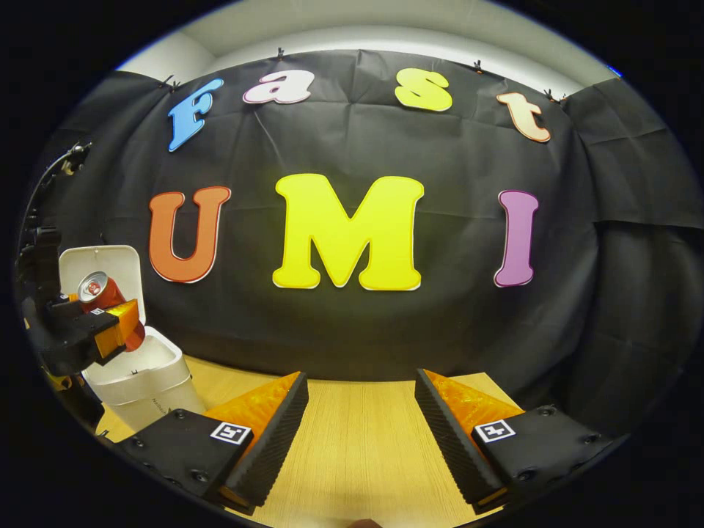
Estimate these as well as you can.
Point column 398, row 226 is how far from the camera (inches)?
Approximately 25.1 inches
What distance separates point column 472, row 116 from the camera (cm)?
Approximately 60.5 centimetres
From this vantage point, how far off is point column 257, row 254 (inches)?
Approximately 26.2 inches
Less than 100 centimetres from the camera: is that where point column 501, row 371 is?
Yes
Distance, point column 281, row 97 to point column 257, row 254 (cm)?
Approximately 66.3 centimetres
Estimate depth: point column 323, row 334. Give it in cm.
Approximately 67.7 centimetres
